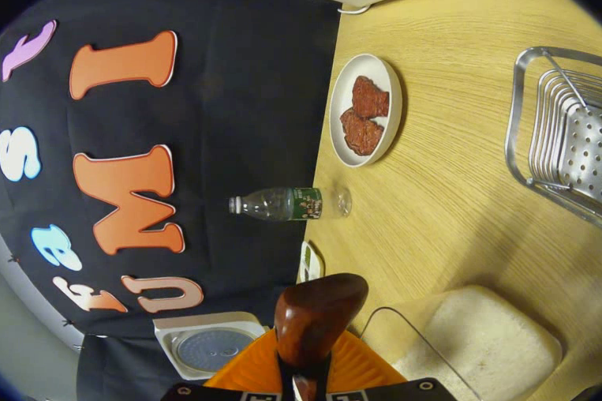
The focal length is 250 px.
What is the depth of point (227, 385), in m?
0.072
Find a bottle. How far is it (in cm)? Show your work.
Pixel: (287, 204)
Endpoints: (229, 204), (350, 204)
Size in the image = 350 - 229 = 121 px
True size ≈ 22.0 cm
Distance = focal length × true size / size in the image = 250 × 22.0 / 121 = 45.5 cm
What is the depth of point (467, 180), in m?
0.210
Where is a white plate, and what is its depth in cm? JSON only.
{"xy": [342, 109], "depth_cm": 43.6}
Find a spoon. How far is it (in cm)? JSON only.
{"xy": [319, 316], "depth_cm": 8.3}
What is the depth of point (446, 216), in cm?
24.4
